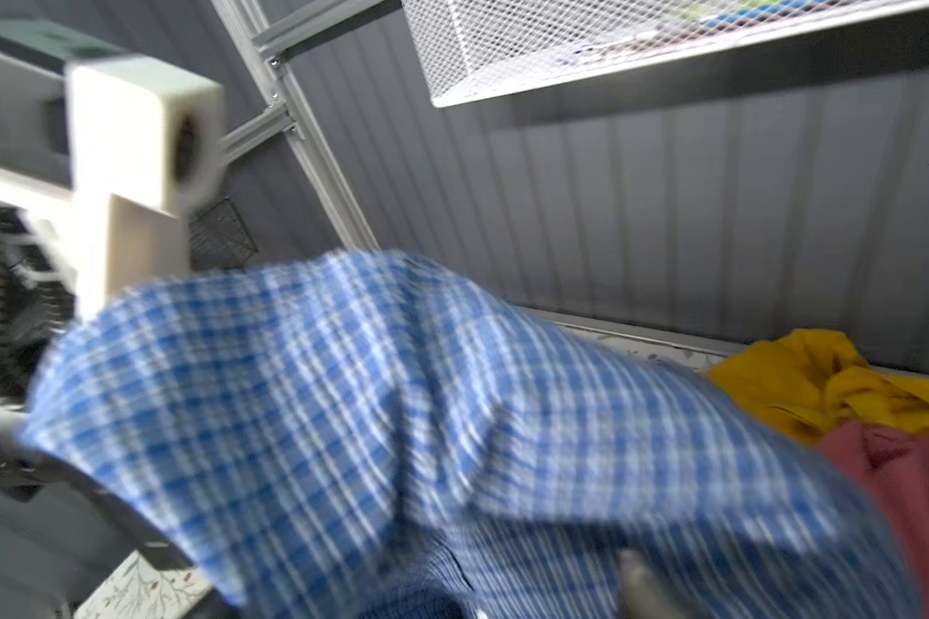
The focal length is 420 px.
Right now, the red garment at pixel <926, 478> is 13.7 in from the gripper tips.
